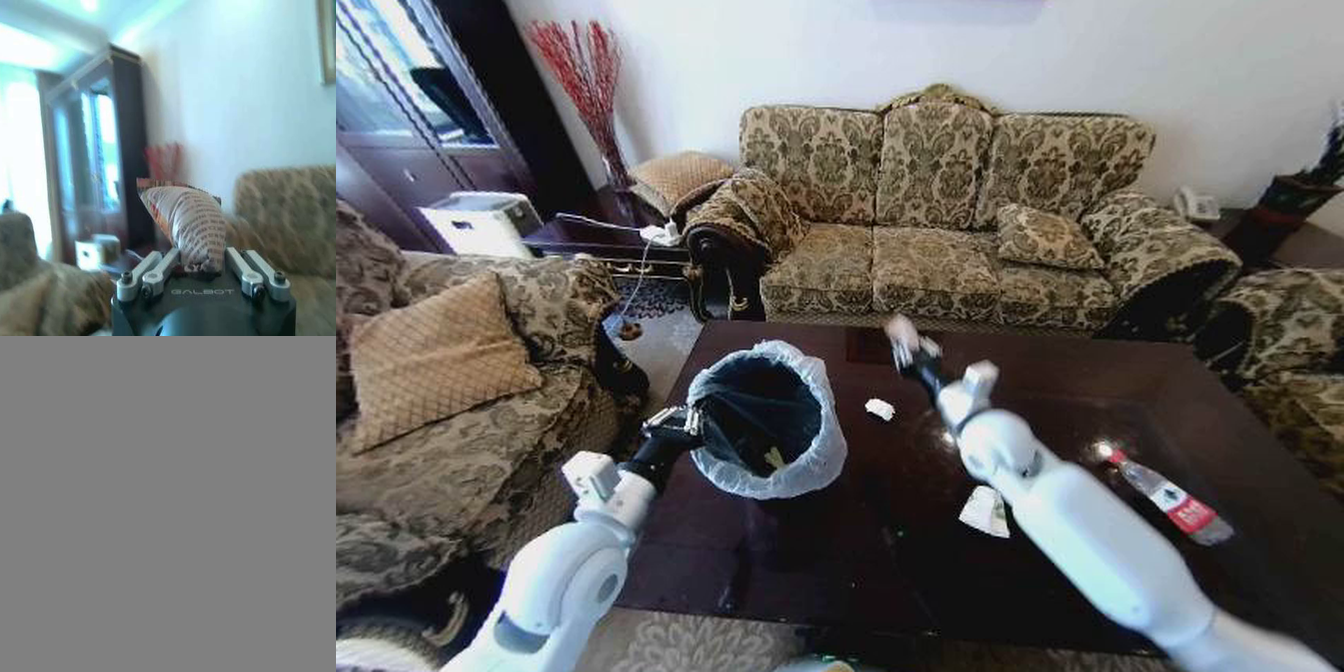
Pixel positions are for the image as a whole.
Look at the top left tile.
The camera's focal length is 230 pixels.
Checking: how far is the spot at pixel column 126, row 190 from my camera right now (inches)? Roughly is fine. Around 97 in.
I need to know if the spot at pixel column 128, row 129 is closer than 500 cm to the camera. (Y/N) Y
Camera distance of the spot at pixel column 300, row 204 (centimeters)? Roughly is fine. 142 cm, roughly.
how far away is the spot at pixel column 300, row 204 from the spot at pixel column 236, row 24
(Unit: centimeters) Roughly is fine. It's about 131 cm.
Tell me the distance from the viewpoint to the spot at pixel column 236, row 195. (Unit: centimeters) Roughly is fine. 171 cm from the camera.
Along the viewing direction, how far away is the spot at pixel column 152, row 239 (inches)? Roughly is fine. Approximately 105 in.
